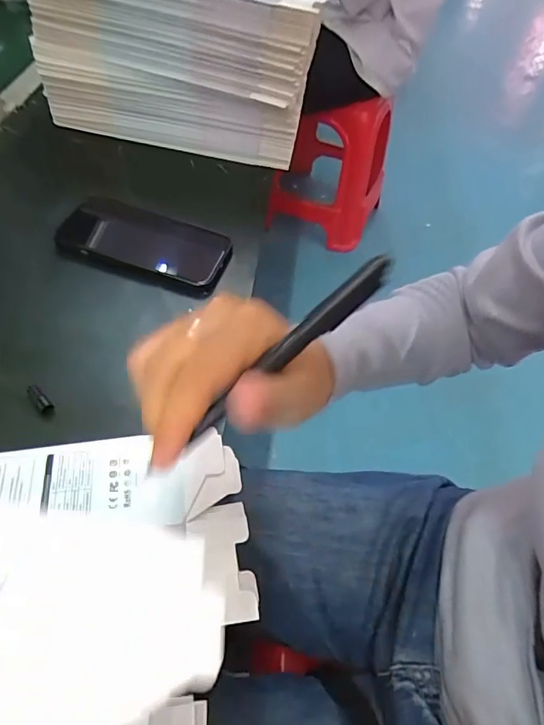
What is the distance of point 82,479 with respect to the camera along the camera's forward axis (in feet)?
0.958

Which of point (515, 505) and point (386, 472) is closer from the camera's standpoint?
point (515, 505)

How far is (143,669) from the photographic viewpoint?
13.9 cm

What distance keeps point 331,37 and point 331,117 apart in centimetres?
20.9

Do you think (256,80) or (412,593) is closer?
(412,593)

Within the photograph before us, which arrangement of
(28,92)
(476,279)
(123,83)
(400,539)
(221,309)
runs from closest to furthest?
(221,309) → (476,279) → (400,539) → (123,83) → (28,92)

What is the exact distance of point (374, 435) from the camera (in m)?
0.533

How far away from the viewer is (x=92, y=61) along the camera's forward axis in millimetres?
478

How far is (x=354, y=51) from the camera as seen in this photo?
1.144m

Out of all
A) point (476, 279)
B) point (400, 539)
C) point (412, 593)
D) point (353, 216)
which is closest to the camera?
point (476, 279)

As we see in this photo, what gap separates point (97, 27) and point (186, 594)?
52.7 cm

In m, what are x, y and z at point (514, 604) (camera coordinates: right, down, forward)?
(0.163, 0.163, 0.316)

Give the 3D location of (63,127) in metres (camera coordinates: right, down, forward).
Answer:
(-0.237, -0.268, 0.534)

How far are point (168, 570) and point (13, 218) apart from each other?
17.19 inches

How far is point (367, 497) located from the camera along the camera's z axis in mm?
459

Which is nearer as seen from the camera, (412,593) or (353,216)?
(412,593)

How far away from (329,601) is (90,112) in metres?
0.554

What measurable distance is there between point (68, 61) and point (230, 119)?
0.173 meters

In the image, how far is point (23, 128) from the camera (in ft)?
1.659

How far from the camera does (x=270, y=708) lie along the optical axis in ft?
1.218

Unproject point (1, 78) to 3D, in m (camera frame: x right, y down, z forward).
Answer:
(-0.474, -0.499, 0.823)

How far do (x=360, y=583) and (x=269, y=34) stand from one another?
502mm

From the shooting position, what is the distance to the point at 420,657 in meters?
0.346
